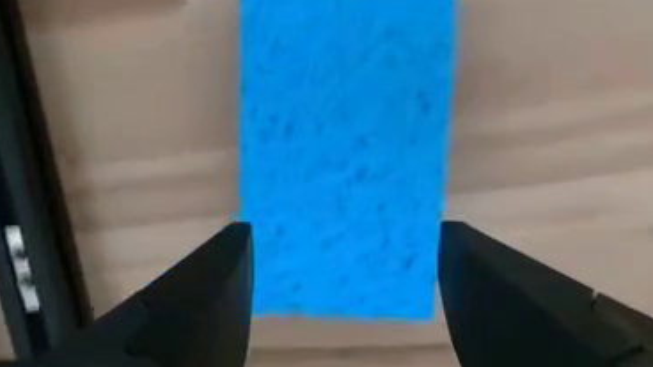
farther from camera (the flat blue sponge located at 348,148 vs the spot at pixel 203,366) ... flat blue sponge located at 348,148
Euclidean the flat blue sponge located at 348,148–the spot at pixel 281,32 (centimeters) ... 3.9
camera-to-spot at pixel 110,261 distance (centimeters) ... 19.9
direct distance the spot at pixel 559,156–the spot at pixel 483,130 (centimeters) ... 2.7
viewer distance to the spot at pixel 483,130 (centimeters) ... 18.7
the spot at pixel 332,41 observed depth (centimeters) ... 16.4
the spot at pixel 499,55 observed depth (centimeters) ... 18.1
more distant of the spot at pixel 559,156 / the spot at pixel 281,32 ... spot at pixel 559,156
